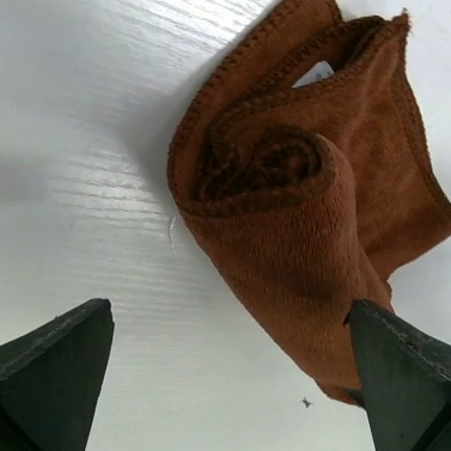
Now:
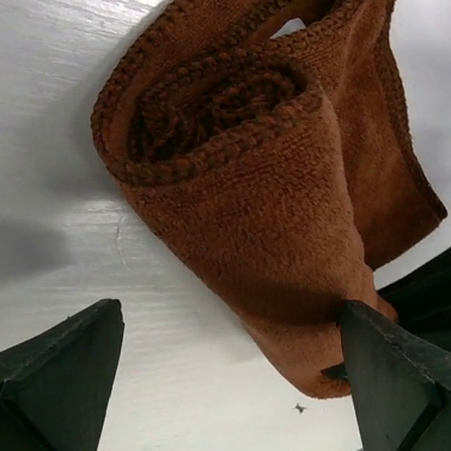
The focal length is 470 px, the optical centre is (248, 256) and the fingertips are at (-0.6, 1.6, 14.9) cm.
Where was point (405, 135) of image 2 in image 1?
[422, 153]
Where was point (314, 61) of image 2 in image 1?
[339, 100]
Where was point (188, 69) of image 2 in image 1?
[240, 109]
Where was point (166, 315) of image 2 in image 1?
[201, 296]
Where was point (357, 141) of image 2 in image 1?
[375, 159]
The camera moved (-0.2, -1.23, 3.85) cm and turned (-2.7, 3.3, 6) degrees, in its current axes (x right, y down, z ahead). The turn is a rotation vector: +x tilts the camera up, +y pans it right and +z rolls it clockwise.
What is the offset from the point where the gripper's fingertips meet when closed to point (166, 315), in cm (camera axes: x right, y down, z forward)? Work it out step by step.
Match in image 1: (201, 296)
Lens distortion: small
Corrected for the turn = (201, 296) rotated by (2.7, -3.3, -6) degrees = (177, 280)
Shift in y = 280 − 315 = -35 px
Pixels from centre = 280 − 256 = 24 px
Depth = (focal length × move down − pixels from centre × move ahead) / shift = (470 × (-1.23) − 24 × 3.85) / (-35) = (-578.1 − 92.4) / (-35) = -670.5 / (-35) = 19.2 cm
Right of the camera = (x − centre x) × depth / focal length = (166 − 248) × 19.2 / 470 = -3.3 cm
Down from the camera = (y − centre y) × depth / focal length = (315 − 256) × 19.2 / 470 = 2.4 cm
Offset = (right, down, depth) − fingertips = (-3.3, 2.4, 19.2) − (-0.6, 1.6, 14.9) = (-2.7, 0.8, 4.3) cm
If I closed now, would that point be between the fingertips? no
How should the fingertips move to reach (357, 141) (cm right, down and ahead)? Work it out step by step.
Match in image 1: (375, 159)
Lens distortion: small
Corrected for the turn = (375, 159) rotated by (2.7, -3.3, -6) degrees = (336, 126)
Shift in x = 336 − 357 = -21 px
Pixels from centre = 336 − 248 = 88 px
Depth = (focal length × move right − pixels from centre × move ahead) / shift = (470 × (-0.2) − 88 × 3.85) / (-21) = (-94 − 338.8) / (-21) = -432.8 / (-21) = 20.6 cm
Right of the camera = (x − centre x) × depth / focal length = (357 − 248) × 20.6 / 470 = 4.8 cm
Down from the camera = (y − centre y) × depth / focal length = (141 − 256) × 20.6 / 470 = -5.0 cm
Offset = (right, down, depth) − fingertips = (4.8, -5.0, 20.6) − (-0.6, 1.6, 14.9) = (5.4, -6.6, 5.7) cm
If I closed now, would that point be between the fingertips? no
